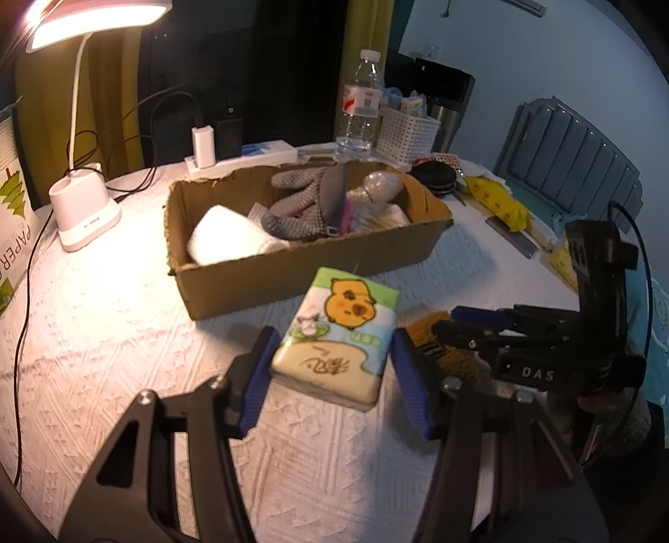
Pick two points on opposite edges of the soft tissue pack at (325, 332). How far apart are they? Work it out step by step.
Actual size ≈ 4.4 cm
Edges: (292, 321), (387, 353)
Size in the image = √((387 − 292)² + (353 − 321)²) = 100 px
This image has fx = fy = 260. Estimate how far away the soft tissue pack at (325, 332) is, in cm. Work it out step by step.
Depth = focal length × actual size / size in the image = 260 × 4.4 / 100 = 11.4 cm
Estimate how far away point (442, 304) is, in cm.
24.4
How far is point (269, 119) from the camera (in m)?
0.816
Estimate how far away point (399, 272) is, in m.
0.266
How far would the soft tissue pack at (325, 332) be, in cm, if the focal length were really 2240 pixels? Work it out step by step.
Depth = focal length × actual size / size in the image = 2240 × 4.4 / 100 = 98.6 cm
